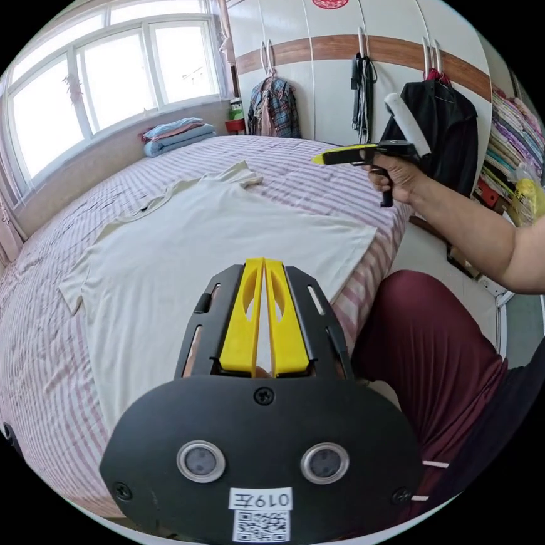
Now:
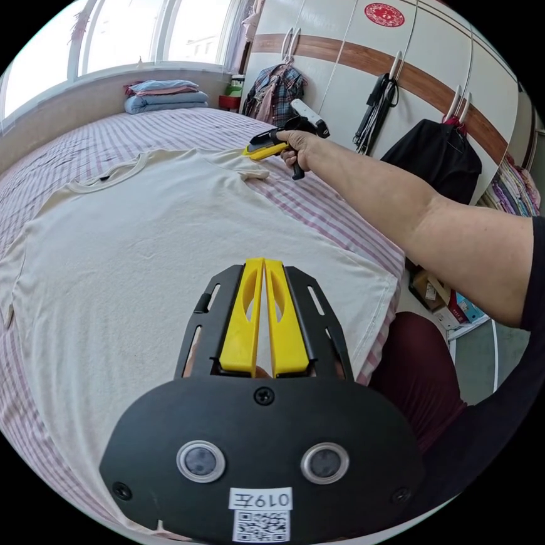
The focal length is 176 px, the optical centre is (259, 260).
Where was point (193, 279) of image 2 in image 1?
[207, 253]
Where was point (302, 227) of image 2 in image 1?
[288, 209]
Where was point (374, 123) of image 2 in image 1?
[365, 105]
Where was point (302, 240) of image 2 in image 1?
[286, 216]
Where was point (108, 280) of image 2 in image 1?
[155, 264]
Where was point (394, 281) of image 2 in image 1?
[372, 230]
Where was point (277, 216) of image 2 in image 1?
[268, 205]
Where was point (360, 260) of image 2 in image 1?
[336, 220]
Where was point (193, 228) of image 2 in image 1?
[208, 226]
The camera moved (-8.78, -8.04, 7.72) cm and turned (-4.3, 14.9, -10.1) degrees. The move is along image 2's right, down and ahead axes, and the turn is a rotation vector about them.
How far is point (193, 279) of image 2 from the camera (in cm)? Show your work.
In image 1: (207, 253)
Lens distortion: small
With the camera's turn undone = (207, 253) rotated by (4.3, -14.9, 10.1) degrees = (155, 223)
Shift in y = 223 - 279 = -56 px
Pixels from centre = 223 - 260 = -37 px
Depth = (focal length * move down - pixels from centre * move ahead) / shift = (176 * (-8.04) - (-37) * 7.72) / (-56) = (-1415.04 - (-285.64)) / (-56) = -1129.4 / (-56) = 20.2 cm
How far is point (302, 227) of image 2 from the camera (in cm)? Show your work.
In image 1: (288, 209)
Lens distortion: small
With the camera's turn undone = (288, 209) rotated by (4.3, -14.9, 10.1) degrees = (252, 197)
Shift in x = 252 - 302 = -50 px
Pixels from centre = 252 - 259 = -7 px
Depth = (focal length * move right - pixels from centre * move ahead) / shift = (176 * (-8.78) - (-7) * 7.72) / (-50) = (-1545.28 - (-54.04)) / (-50) = -1491.24 / (-50) = 29.8 cm
